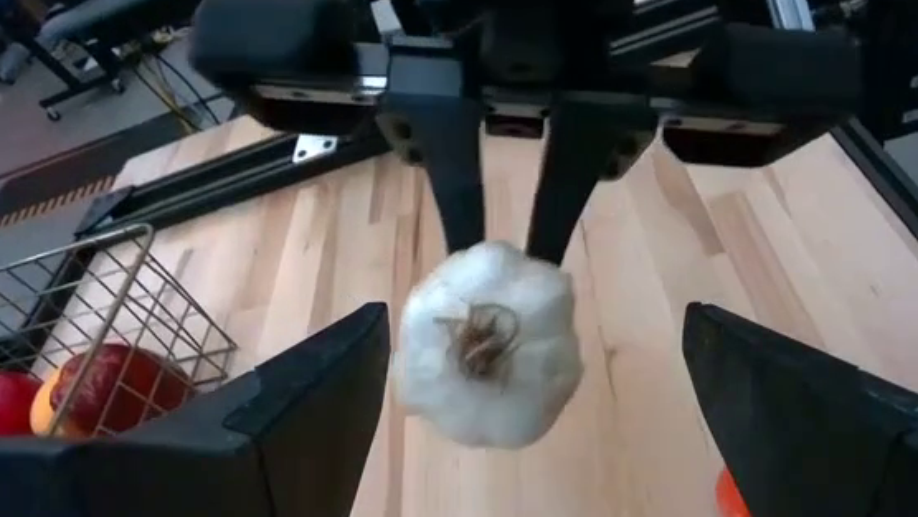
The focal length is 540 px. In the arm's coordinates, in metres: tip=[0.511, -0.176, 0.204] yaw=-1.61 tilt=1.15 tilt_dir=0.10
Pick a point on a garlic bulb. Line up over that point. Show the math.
Garlic bulb: pixel (487, 357)
Where the gripper would land: (541, 328)
Offset right in the image ≈ -0.012 m
Offset up in the image ≈ -0.004 m
Image right, in the arm's axes = (cos(yaw), sin(yaw)) = (cos(-1.61), sin(-1.61)) = (-0.039, -0.999)
Image up, in the arm's axes = (-sin(yaw), cos(yaw)) = (0.999, -0.039)
Move = offset right × image right + offset up × image up = -0.012 × (-0.039, -0.999) + (-0.004) × (0.999, -0.039) = (-0.004, 0.012) m
Target = tip + move = (0.511, -0.176) + (-0.004, 0.012) = (0.507, -0.164) m
Distance to move = √((-0.004)² + 0.012²) = 0.013 m
Lined up before moving (within 0.02 m)? 0.013 < 0.02, so yes
